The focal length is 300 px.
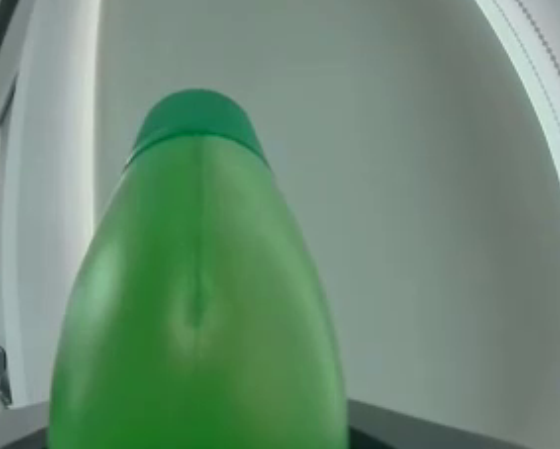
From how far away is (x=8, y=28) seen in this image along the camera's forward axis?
114.7 cm

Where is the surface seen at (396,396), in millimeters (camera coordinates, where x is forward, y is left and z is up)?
(271, -120, -163)

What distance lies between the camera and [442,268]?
0.265 metres

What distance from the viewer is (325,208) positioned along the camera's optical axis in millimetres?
328

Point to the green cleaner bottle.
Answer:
[194, 341]

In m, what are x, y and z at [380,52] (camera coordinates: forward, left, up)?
(0.302, -0.114, 0.179)

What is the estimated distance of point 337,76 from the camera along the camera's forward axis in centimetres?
32.7

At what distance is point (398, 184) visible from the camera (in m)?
0.290

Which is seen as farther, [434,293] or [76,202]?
[76,202]

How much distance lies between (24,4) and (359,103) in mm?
1968

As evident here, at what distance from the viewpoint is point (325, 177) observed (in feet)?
1.081

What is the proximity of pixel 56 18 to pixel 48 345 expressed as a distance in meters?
0.982

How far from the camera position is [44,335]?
497 millimetres

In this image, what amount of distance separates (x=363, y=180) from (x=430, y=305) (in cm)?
13.3

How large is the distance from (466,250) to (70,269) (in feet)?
2.388

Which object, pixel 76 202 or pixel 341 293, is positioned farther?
pixel 76 202

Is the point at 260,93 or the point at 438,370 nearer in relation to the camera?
the point at 438,370

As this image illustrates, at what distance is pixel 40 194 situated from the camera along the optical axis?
1.816 ft
